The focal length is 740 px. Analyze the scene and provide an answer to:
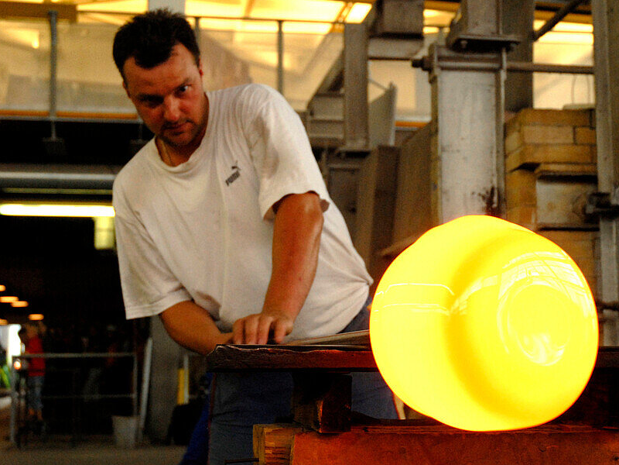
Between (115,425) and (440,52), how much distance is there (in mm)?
6738

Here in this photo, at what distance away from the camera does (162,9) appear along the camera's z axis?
2178 mm

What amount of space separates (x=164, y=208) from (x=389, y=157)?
3954 millimetres

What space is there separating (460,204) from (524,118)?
0.62 m

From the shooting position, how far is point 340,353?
3.60 ft

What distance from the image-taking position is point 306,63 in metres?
9.29

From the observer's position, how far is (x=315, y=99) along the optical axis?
9345 mm

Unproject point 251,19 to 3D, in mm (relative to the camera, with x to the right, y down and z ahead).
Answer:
(-719, -2618, 9197)

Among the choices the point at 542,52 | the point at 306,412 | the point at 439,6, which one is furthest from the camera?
the point at 439,6

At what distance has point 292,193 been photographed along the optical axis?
1857 millimetres

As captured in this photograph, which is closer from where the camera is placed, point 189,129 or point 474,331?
point 474,331

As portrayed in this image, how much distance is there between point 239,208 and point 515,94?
384 centimetres

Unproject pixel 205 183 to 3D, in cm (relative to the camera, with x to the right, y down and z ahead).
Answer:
(-29, -13, 204)

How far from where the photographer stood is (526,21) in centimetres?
550

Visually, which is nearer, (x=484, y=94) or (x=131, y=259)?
(x=131, y=259)

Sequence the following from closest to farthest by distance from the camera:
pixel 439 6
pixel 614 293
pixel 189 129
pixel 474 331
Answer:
1. pixel 474 331
2. pixel 189 129
3. pixel 614 293
4. pixel 439 6

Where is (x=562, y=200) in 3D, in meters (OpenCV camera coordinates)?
(1.39, -0.18, 4.04)

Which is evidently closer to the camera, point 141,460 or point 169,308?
point 169,308

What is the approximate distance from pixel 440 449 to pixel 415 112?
8.36 meters

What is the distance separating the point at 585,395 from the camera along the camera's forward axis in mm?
1274

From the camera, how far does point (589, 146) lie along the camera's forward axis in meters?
4.03

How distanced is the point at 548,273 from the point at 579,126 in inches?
135

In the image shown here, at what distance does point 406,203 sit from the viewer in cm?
530
